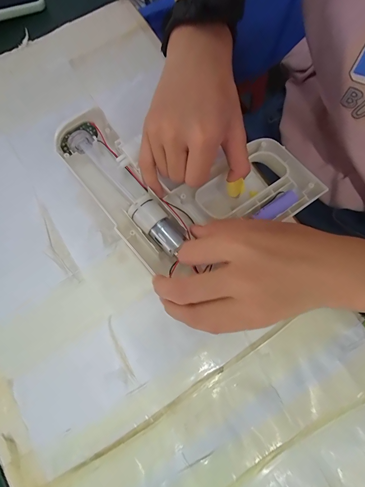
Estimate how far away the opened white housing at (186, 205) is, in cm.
27.7
